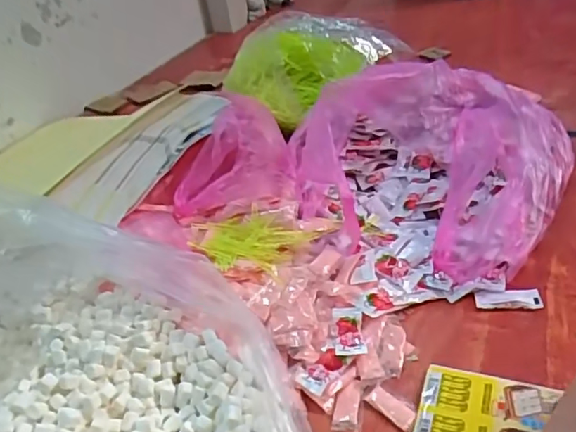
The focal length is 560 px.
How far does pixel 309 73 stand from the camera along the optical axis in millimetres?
878

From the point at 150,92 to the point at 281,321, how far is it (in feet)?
2.69

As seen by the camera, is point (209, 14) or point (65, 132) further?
point (209, 14)

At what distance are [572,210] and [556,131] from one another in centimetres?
10.6

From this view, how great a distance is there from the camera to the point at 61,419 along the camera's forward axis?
44.5 centimetres

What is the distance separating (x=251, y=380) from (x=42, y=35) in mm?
846

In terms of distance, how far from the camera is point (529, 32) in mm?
1173

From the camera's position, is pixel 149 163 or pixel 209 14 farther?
pixel 209 14

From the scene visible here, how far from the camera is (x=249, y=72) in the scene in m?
0.87

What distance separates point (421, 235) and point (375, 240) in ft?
0.17

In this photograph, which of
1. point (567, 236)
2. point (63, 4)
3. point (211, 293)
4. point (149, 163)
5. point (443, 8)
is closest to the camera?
point (211, 293)

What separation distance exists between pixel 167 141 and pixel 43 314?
10.58 inches

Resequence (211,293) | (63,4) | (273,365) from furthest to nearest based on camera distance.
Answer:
(63,4), (211,293), (273,365)

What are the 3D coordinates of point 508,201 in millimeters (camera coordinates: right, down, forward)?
(212, -14, 536)

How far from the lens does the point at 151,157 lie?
27.54 inches

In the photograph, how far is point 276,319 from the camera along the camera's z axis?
524 mm

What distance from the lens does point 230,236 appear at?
1.991 ft

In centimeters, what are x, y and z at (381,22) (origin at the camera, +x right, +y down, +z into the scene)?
(22.6, -46.7, 135.3)

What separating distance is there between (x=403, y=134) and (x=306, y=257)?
0.715 feet

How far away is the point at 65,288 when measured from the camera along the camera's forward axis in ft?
1.86

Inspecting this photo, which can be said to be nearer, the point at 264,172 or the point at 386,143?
the point at 264,172

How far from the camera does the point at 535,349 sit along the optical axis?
18.83 inches

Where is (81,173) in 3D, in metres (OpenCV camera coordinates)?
(-0.245, -0.051, 0.680)
